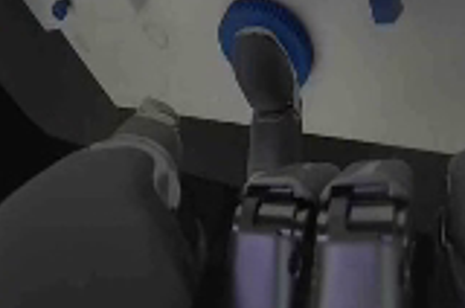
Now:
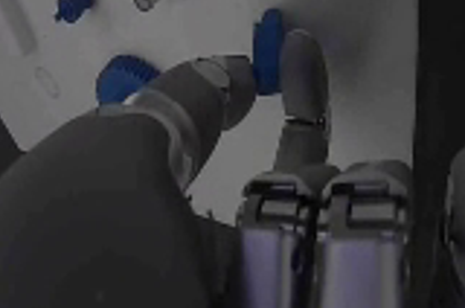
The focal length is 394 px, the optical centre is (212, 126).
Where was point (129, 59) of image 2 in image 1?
out of view
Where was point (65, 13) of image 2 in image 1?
out of view
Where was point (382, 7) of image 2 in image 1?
out of view
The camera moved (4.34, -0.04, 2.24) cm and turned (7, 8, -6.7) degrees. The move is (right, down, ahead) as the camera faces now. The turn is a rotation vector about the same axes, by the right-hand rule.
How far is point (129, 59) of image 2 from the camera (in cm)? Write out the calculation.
In image 1: out of view, so can't triangulate
Depth by eye ≈ 20.9 cm
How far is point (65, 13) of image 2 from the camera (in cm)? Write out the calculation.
In image 1: out of view, so can't triangulate
Depth by eye ≈ 19.3 cm
